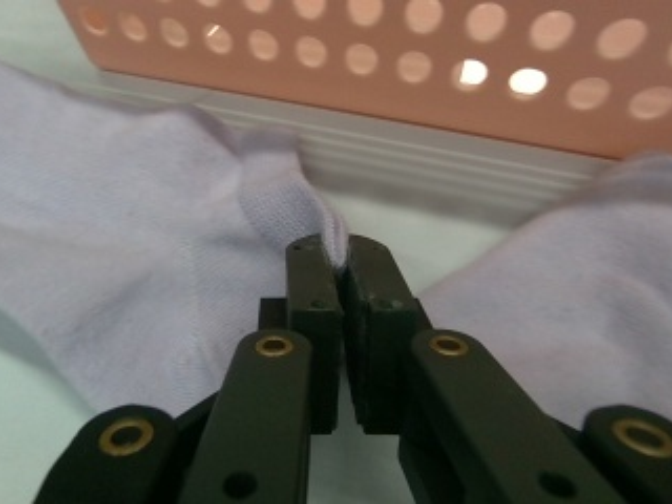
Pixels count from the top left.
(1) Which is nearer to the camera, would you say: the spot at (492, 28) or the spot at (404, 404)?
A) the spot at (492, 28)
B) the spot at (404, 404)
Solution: B
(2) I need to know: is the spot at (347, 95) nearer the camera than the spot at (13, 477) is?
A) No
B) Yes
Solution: A
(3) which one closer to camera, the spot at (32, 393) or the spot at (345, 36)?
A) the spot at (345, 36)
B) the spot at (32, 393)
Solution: B
